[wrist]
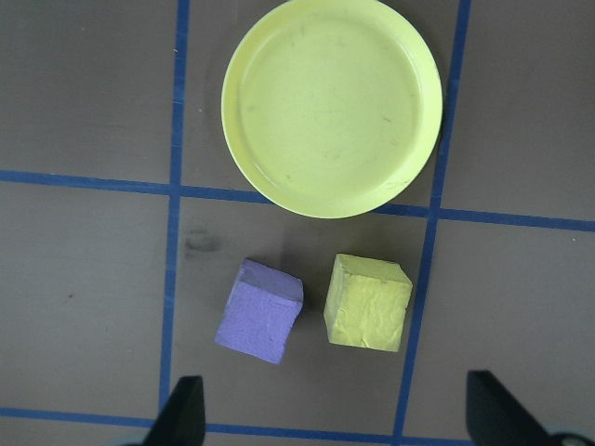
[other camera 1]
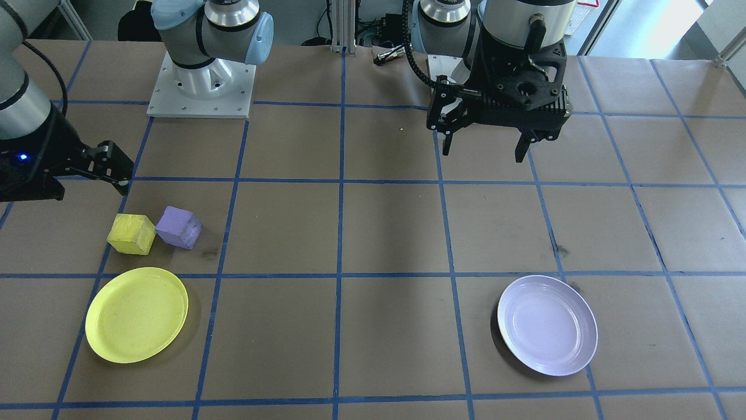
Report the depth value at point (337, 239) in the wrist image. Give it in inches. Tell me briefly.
15.8 in from the camera.
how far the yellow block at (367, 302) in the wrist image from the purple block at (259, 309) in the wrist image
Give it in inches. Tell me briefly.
roughly 3.5 in
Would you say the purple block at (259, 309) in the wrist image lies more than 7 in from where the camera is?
yes
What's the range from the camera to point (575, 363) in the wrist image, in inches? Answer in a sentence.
It's 16.9 in away.
